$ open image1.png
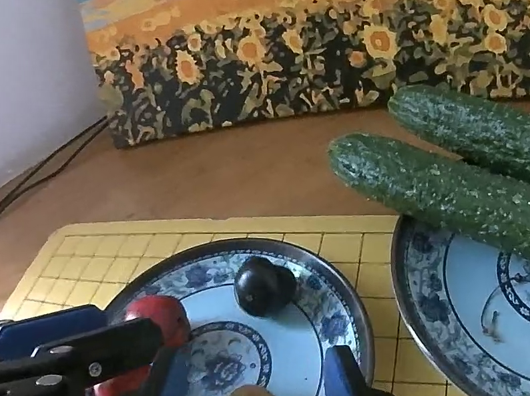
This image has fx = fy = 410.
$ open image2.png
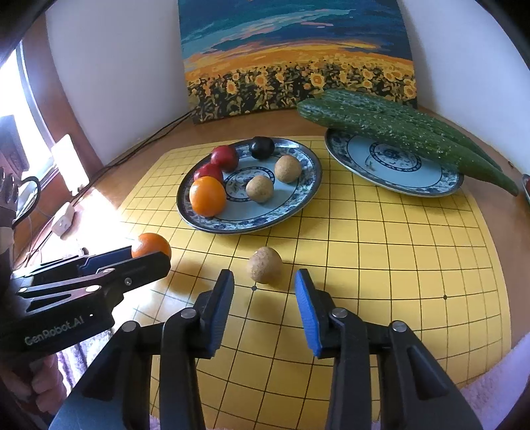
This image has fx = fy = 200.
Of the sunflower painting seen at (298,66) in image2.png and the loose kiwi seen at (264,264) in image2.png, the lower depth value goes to the loose kiwi.
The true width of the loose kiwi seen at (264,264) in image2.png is 0.9 inches.
